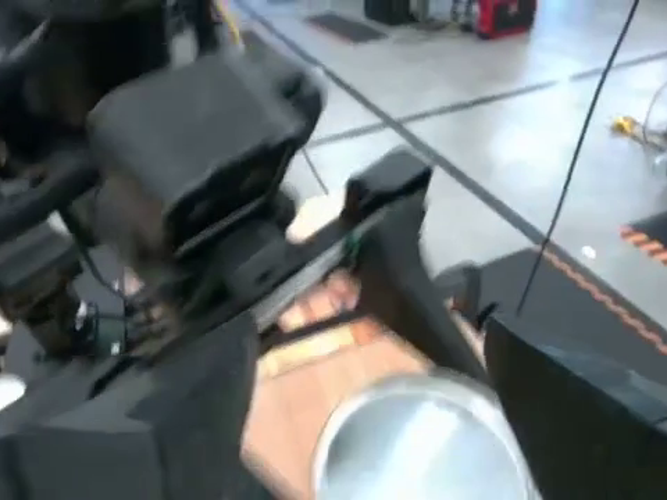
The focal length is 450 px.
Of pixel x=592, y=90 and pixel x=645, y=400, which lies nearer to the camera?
pixel x=645, y=400
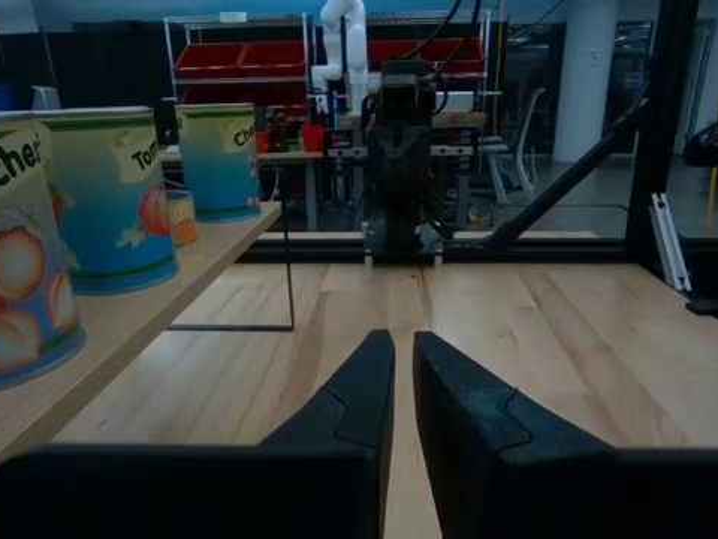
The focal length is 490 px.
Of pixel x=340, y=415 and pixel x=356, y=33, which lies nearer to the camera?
pixel x=340, y=415
